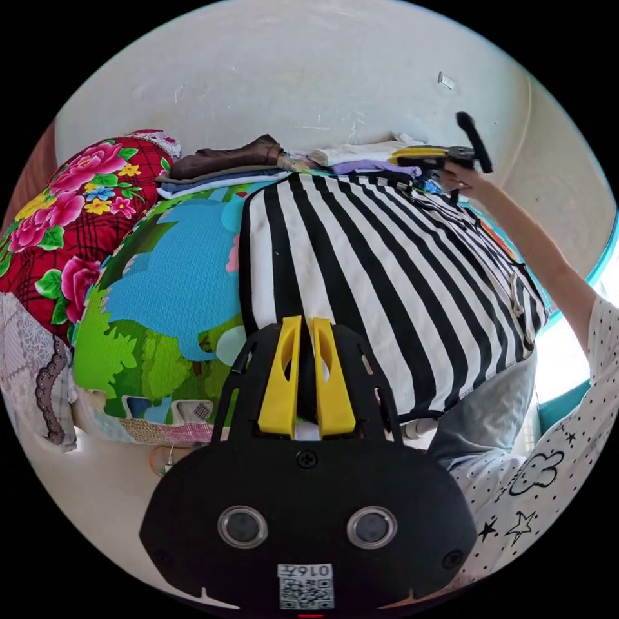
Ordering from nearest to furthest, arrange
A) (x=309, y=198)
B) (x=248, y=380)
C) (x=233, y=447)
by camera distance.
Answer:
1. (x=233, y=447)
2. (x=248, y=380)
3. (x=309, y=198)

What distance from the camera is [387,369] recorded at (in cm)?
25.1

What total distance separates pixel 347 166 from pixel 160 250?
2.700 feet

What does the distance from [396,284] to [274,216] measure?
32.4cm

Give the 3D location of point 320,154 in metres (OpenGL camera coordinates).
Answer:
(0.042, 0.809, -0.689)

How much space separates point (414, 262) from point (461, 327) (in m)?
0.179

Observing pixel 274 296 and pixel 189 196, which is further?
pixel 189 196

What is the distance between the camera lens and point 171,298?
27.1 cm

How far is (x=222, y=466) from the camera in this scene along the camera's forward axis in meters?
0.041

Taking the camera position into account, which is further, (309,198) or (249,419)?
(309,198)

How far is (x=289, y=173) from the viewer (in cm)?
58.8

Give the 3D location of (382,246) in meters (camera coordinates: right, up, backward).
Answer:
(0.164, 0.164, -0.387)

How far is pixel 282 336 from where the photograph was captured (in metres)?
0.102

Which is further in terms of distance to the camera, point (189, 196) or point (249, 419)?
point (189, 196)

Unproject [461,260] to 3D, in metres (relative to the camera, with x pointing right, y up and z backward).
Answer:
(0.429, 0.161, -0.400)

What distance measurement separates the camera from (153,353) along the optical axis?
21.8 cm

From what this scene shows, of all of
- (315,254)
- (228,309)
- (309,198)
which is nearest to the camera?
(228,309)

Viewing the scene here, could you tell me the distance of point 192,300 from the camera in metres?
0.275

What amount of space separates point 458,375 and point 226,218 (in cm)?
63.8

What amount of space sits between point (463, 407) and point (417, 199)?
0.871 metres

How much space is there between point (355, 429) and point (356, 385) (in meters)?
0.020

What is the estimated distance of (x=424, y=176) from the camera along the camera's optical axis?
714 millimetres

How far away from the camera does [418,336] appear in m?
0.276
